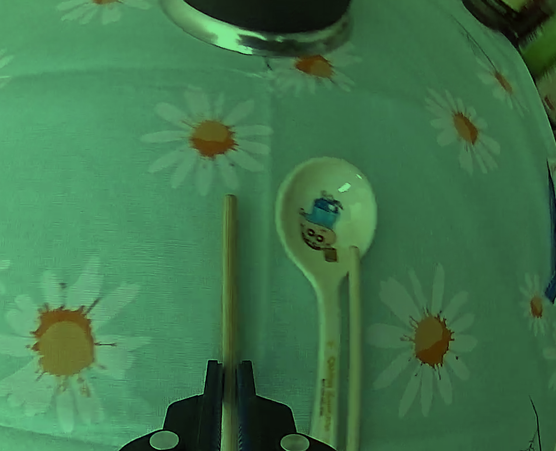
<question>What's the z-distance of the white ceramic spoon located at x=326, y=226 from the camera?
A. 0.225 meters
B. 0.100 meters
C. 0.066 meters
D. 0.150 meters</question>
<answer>D. 0.150 meters</answer>
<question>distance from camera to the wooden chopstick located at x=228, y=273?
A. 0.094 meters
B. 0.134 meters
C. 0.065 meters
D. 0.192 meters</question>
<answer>B. 0.134 meters</answer>
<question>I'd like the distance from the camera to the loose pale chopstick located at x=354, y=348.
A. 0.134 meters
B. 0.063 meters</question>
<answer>A. 0.134 meters</answer>
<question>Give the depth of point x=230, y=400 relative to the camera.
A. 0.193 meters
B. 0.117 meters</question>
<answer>B. 0.117 meters</answer>
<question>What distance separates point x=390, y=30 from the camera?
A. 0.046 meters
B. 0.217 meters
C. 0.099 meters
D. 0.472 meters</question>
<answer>B. 0.217 meters</answer>
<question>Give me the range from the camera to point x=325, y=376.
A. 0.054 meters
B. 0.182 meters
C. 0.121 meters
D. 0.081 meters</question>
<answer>C. 0.121 meters</answer>
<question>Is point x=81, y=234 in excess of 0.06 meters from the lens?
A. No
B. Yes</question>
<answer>B. Yes</answer>
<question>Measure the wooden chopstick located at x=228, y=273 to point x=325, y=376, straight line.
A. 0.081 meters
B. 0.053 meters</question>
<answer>B. 0.053 meters</answer>
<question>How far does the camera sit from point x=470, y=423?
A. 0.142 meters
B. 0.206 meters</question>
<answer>A. 0.142 meters</answer>
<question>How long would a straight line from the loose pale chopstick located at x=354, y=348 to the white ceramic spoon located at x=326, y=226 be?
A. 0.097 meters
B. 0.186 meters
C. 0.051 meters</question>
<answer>C. 0.051 meters</answer>
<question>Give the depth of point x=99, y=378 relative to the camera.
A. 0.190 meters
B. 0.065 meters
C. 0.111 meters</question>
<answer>C. 0.111 meters</answer>
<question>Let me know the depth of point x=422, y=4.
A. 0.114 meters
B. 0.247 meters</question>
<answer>B. 0.247 meters</answer>
